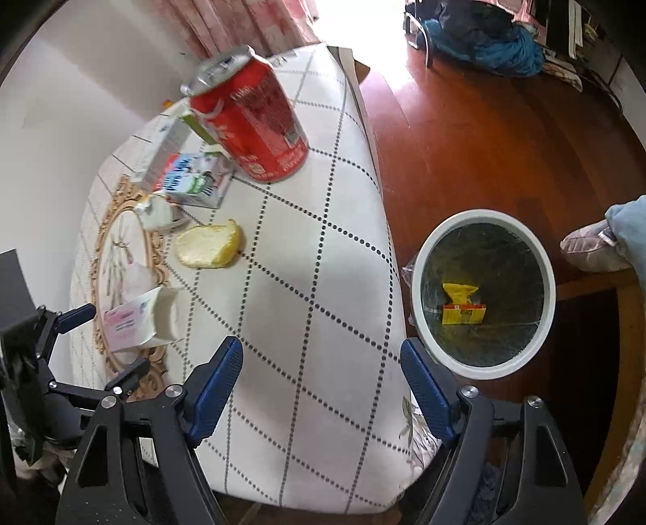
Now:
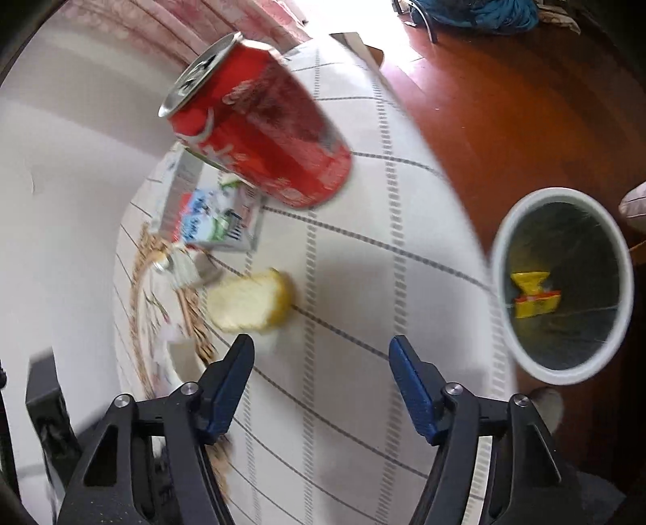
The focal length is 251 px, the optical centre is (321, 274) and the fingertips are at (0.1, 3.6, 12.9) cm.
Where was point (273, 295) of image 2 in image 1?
[226, 242]
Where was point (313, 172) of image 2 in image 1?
[276, 156]
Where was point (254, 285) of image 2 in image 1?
[214, 232]
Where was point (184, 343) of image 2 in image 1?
[142, 282]
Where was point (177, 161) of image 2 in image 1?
[169, 125]
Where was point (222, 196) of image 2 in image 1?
[204, 161]
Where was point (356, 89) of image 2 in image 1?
[329, 100]
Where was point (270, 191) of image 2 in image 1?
[242, 164]
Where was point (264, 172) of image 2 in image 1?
[241, 149]
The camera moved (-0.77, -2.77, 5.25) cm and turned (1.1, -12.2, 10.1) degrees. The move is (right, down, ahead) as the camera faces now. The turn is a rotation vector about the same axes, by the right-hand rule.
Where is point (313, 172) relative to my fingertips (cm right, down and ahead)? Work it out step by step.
In image 1: (276, 156)
Lens distortion: small
Corrected for the turn = (276, 156) rotated by (-1.1, 12.2, -10.1) degrees = (311, 169)
Disparity in y = 169 - 172 = -3 px, too small to triangulate
Estimated depth: about 13.4 cm
Right of the camera: about -0.5 cm
Down from the camera: about -5.8 cm
From the fingertips = (right, down, depth) - fingertips = (-0.5, -5.8, 13.4) - (0.1, 3.6, 12.9) = (-0.6, -9.4, 0.5) cm
Would closing now pinch that exact spot? no
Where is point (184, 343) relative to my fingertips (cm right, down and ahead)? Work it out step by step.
In image 1: (142, 282)
Lens distortion: too large to triangulate
Estimated depth: about 20.9 cm
Right of the camera: about -13.1 cm
Down from the camera: about 6.6 cm
From the fingertips = (right, down, depth) - fingertips = (-13.1, 6.6, 20.9) - (0.1, 3.6, 12.9) = (-13.2, 3.0, 8.0) cm
Would closing now pinch that exact spot? no
